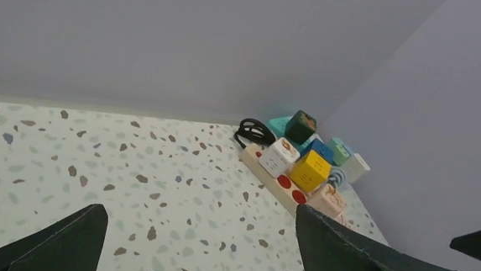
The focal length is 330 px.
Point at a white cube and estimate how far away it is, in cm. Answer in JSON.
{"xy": [281, 155], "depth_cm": 67.2}
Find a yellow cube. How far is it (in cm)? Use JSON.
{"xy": [311, 169], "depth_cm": 69.7}
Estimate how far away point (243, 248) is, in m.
0.58
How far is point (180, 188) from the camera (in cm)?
59.1
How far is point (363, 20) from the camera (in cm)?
71.5
